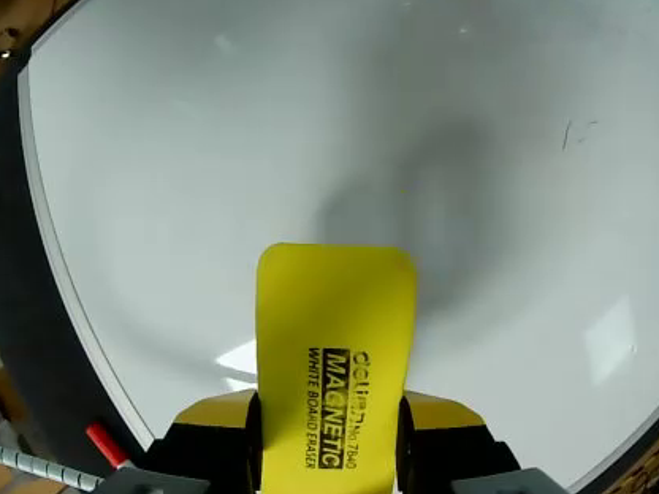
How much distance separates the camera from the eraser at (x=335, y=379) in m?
Roughly 0.096 meters.
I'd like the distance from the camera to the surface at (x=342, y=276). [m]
Roughly 0.099 meters.
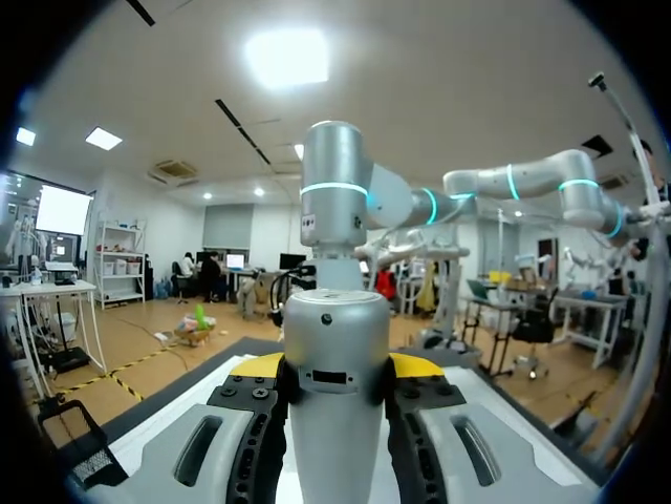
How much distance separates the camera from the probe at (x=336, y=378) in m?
Roughly 0.082 meters.
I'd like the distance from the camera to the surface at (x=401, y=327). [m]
Roughly 3.557 meters.
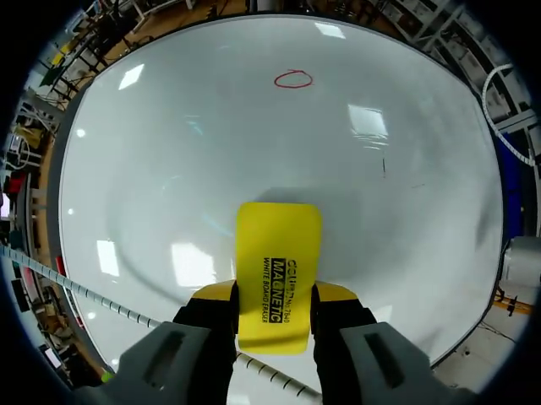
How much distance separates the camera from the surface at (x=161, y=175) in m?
Roughly 0.127 meters.
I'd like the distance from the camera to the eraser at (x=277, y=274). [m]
Roughly 0.096 meters.
